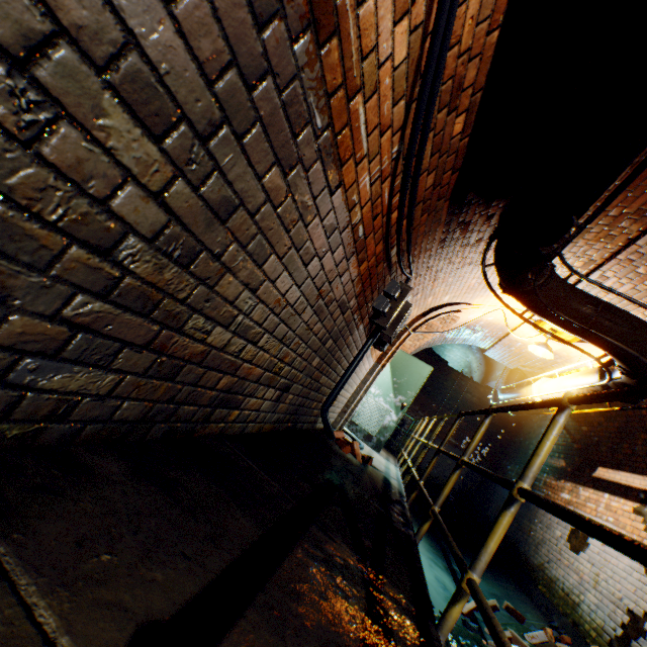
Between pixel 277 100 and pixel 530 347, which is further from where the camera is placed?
pixel 530 347

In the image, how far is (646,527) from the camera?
4684 mm

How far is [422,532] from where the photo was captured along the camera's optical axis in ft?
8.48

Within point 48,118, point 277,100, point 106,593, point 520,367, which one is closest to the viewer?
point 48,118

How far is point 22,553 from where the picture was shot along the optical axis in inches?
25.1

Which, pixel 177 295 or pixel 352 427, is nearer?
pixel 177 295

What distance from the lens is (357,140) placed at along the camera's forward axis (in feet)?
4.46

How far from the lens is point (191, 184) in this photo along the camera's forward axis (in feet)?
2.81

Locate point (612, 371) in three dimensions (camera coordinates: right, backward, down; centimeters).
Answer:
(364, -408, 61)

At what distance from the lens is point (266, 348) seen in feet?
5.81

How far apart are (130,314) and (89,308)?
0.12 meters

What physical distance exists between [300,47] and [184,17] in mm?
367

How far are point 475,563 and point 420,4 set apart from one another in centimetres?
227

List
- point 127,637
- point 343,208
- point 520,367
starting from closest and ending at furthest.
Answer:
point 127,637 < point 343,208 < point 520,367

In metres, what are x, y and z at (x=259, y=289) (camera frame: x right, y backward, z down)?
(-0.28, -1.40, -0.15)

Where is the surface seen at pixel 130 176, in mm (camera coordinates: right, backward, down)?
(-430, -722, -328)

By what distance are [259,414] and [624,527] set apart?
6.45 meters

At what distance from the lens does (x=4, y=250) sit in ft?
2.00

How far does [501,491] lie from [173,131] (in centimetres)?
1215

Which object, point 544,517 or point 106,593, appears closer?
point 106,593

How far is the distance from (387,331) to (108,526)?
10.4 ft

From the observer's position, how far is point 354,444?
4391mm

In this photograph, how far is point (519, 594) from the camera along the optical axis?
5973 mm
